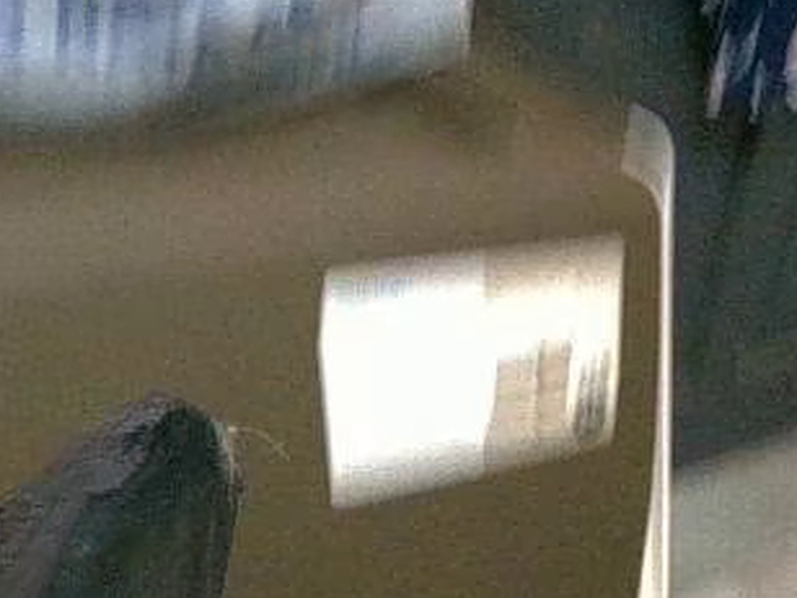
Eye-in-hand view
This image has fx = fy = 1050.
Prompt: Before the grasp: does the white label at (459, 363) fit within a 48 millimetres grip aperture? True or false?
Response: false

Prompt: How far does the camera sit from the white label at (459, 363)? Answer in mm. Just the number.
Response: 305

